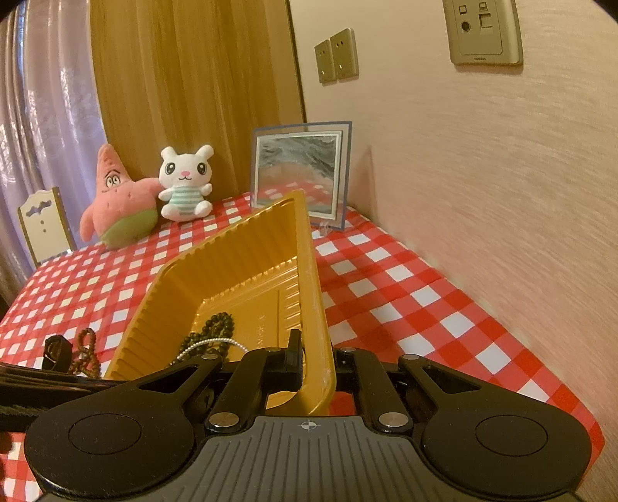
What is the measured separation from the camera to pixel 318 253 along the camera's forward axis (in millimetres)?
419

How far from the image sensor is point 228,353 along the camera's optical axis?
0.235m

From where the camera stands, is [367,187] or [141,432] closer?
[141,432]

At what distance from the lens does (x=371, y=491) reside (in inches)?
1.40

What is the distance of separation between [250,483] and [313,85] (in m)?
0.686

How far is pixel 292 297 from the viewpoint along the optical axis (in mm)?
261

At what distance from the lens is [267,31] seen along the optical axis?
52.1cm

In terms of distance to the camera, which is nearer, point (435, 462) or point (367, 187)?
point (435, 462)

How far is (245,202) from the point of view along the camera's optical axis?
65.0 cm

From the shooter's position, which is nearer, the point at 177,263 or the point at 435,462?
the point at 435,462

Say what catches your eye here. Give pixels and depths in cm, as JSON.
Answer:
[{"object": "brown beads", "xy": [87, 351], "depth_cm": 29.0}, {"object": "white rabbit plush toy", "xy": [185, 182], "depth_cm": 56.8}, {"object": "dark green beads", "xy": [218, 326], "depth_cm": 26.4}, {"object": "pink star-shaped plush toy", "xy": [120, 205], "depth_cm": 50.9}]

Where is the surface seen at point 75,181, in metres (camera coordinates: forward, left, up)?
(1.149, 1.288, 0.473)

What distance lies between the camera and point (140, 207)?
54.5 cm

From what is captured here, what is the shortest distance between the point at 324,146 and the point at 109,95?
54.8cm

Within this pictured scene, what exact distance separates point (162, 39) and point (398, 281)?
71.5cm

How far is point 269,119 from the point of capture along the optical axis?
0.643m

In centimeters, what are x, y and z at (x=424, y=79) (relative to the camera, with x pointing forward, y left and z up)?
(25.4, -12.9, 21.0)

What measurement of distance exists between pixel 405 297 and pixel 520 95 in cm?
24.1
